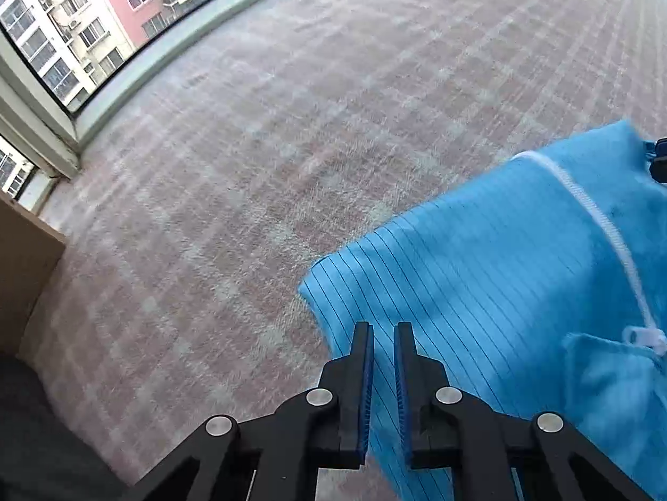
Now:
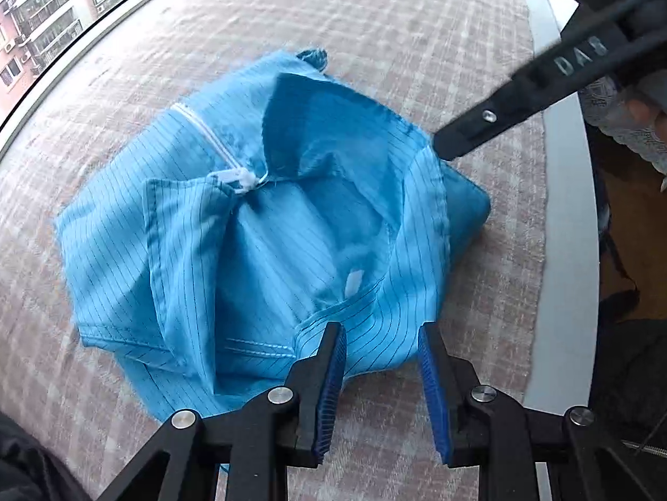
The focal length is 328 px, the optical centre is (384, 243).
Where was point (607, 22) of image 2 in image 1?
moved
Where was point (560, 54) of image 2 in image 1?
moved
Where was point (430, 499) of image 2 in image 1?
out of view
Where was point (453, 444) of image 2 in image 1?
on the gripper
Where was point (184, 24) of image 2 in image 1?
out of view
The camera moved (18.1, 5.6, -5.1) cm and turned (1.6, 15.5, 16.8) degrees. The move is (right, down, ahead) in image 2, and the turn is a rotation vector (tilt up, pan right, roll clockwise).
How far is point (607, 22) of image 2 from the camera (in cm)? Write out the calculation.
Match in image 1: it moved, so can't triangulate
Estimated depth ~ 8.3 cm
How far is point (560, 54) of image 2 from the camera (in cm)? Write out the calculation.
Match in image 1: it moved, so can't triangulate
Estimated depth ~ 10.4 cm
